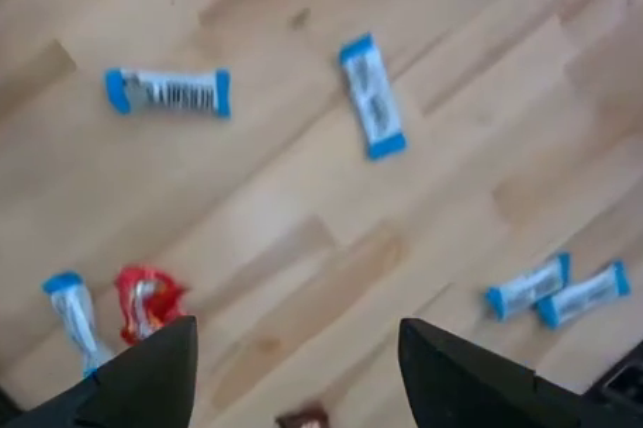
Q: how much further forward from the jaw tips to the blue-and-white bar near (75, 313)
In centimeters, please. A rough figure will do.
A: Looks like 21 centimetres.
Q: how much further forward from the jaw tips to the red crinkly packet near (147, 301)
In centimeters, please. A rough figure will do.
A: Looks like 22 centimetres.
Q: which way to nudge the arm for the blue-and-white bar near (75, 313), left or right
A: Left!
Q: Estimate how far the red crinkly packet near (147, 301) sits to the left or right of the gripper tips. In centimeters, please. A rough figure will do.
A: For the red crinkly packet near (147, 301): 10 centimetres left.
